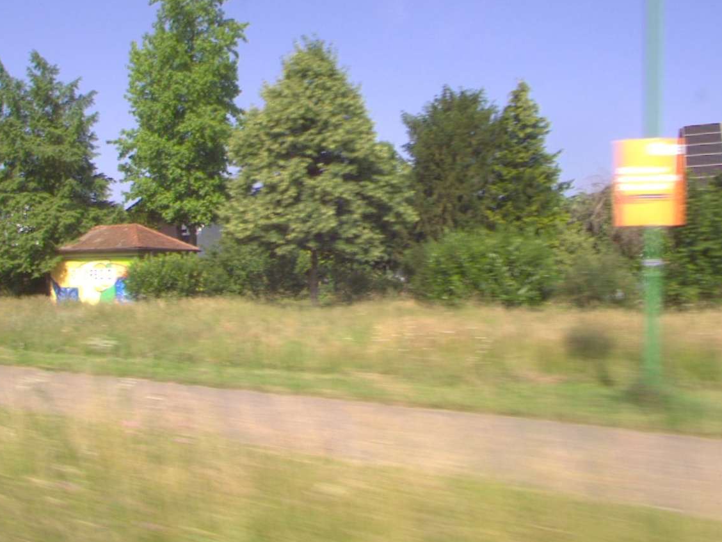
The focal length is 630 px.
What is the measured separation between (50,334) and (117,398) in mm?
6143

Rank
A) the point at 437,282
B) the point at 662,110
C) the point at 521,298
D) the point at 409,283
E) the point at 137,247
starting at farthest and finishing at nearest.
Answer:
the point at 137,247 → the point at 409,283 → the point at 437,282 → the point at 521,298 → the point at 662,110

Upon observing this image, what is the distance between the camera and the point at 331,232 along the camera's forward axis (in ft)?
53.4

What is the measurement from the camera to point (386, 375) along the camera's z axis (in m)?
8.47

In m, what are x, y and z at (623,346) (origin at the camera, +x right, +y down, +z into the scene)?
(3.37, 0.94, 8.50)

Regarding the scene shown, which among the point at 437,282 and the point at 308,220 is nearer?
the point at 308,220

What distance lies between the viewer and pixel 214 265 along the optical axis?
1125 inches

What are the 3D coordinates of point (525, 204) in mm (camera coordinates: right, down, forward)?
(6216, -2450, 24843)

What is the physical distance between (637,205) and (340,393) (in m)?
3.78

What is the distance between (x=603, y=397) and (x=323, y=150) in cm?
1270

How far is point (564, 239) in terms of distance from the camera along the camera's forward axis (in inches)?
962

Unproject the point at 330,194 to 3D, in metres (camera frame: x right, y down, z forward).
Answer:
(-0.81, -1.93, 16.54)

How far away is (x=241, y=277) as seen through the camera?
91.6 feet

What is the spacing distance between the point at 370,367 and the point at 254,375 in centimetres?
165

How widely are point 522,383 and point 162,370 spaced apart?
503 centimetres

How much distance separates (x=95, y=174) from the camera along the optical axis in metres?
32.4

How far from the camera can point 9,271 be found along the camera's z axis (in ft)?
105

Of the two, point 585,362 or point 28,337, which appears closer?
point 585,362

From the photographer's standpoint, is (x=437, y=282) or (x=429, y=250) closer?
(x=437, y=282)

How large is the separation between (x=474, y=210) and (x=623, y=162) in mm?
18660

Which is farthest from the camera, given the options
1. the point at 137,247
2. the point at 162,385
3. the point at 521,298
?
the point at 137,247

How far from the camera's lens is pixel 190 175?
3170cm

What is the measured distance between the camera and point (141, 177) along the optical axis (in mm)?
34495
